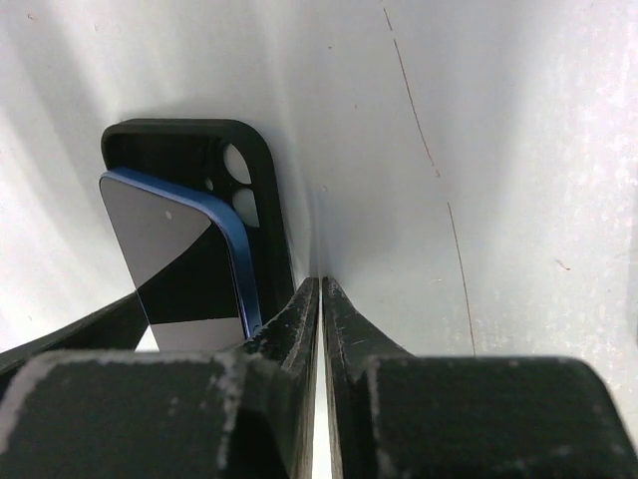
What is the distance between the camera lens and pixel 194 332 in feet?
0.563

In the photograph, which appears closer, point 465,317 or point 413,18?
point 413,18

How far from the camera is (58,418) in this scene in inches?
1.28

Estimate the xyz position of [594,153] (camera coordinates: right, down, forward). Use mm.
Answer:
(68, -21, 96)

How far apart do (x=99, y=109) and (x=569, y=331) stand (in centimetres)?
19.7

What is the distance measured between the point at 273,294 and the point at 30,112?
15.4 centimetres

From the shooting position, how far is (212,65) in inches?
5.21

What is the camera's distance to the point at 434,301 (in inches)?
5.43

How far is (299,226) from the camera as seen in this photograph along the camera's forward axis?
148mm

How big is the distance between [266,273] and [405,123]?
70 millimetres

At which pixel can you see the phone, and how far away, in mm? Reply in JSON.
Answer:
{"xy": [169, 248], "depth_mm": 152}

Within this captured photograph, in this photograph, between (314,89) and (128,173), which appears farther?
(128,173)

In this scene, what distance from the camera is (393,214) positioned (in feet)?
0.421

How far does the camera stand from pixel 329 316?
104 millimetres

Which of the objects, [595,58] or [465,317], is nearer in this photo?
[595,58]

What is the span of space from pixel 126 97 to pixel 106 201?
43 millimetres

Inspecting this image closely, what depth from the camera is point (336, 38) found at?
0.110 meters

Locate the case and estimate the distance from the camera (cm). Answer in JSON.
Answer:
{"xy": [179, 135], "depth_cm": 13.9}

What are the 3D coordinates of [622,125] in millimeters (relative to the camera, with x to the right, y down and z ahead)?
(71, -26, 91)
